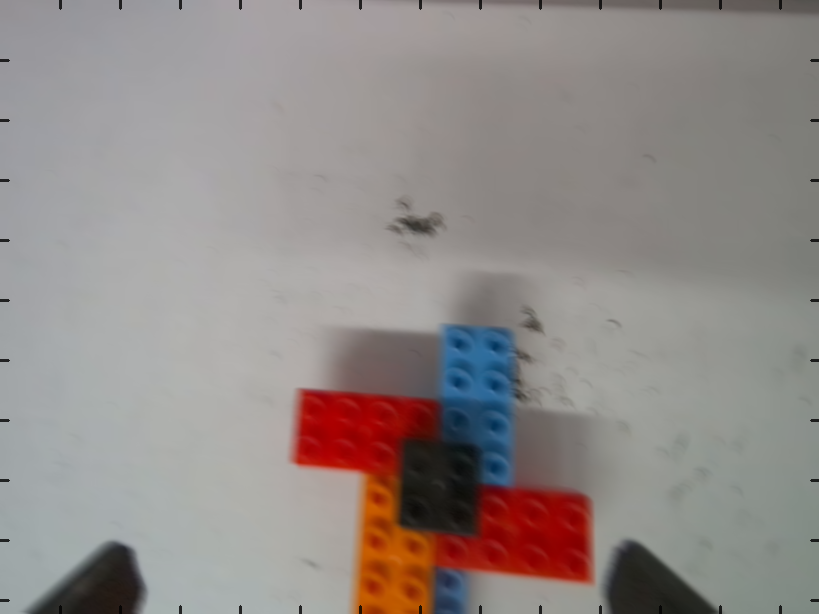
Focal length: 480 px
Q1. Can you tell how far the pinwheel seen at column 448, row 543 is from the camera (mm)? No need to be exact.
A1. 197

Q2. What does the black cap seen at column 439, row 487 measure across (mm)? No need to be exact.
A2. 31

